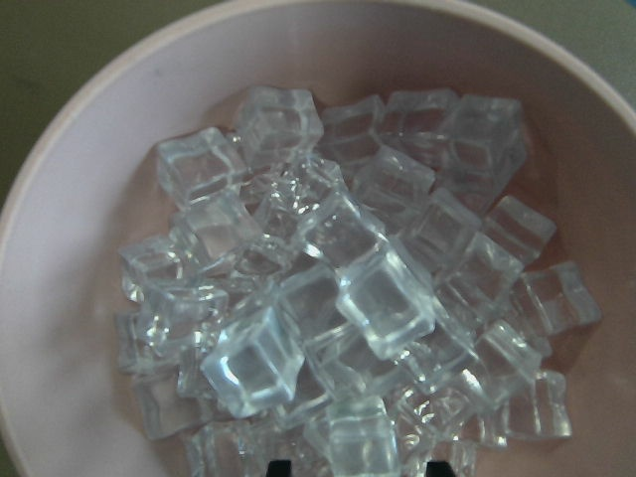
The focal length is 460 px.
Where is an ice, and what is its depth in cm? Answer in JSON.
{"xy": [200, 164], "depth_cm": 16.3}
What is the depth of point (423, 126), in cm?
15.6
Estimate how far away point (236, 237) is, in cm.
16.5
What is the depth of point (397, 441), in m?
0.175
